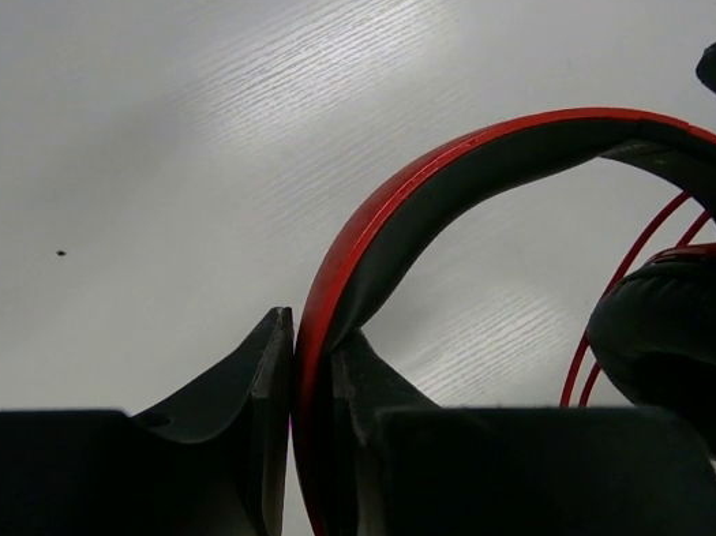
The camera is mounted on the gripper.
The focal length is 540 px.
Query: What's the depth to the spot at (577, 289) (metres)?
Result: Roughly 0.367 metres
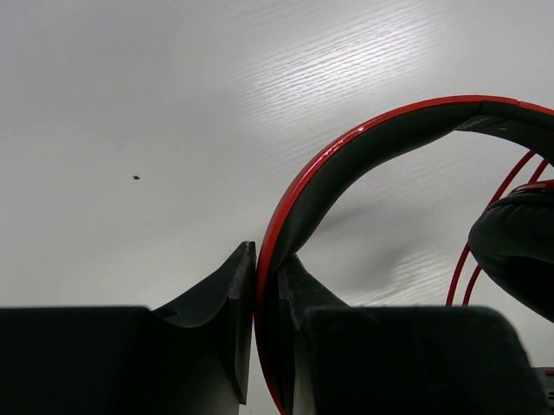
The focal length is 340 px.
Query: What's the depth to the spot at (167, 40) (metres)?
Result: Roughly 0.264 metres
